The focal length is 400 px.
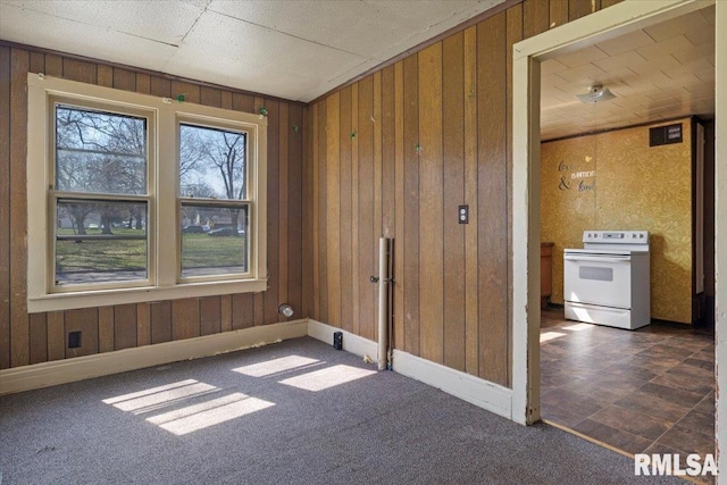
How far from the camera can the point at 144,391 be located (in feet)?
9.15

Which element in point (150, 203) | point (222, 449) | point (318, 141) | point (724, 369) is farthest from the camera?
point (318, 141)

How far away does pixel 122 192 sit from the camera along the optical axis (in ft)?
10.7

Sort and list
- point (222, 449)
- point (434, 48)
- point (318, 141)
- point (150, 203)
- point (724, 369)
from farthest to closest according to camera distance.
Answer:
point (318, 141), point (150, 203), point (434, 48), point (222, 449), point (724, 369)

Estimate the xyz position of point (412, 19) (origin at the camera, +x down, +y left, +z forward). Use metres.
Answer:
(-1.42, -0.31, 2.56)

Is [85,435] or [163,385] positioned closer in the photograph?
[85,435]

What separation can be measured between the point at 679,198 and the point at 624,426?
3506 millimetres

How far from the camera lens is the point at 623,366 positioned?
129 inches

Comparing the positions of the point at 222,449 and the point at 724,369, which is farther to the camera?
the point at 222,449

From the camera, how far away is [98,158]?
10.4 feet

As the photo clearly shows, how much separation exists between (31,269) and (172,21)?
6.58 ft

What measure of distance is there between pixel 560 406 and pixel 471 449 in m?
0.87

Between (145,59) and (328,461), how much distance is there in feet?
10.2

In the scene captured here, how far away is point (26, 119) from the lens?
286cm

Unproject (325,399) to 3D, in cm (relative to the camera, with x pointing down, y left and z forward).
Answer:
(103, 25, 264)

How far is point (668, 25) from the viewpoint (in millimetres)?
2535

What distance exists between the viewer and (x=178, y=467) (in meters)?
1.89

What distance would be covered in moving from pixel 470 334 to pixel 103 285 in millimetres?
2820

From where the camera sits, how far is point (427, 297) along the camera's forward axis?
2.93m

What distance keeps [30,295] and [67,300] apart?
22 centimetres

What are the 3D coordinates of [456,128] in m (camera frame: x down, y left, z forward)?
(-0.76, -0.62, 2.69)

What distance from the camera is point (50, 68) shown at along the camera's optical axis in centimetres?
294
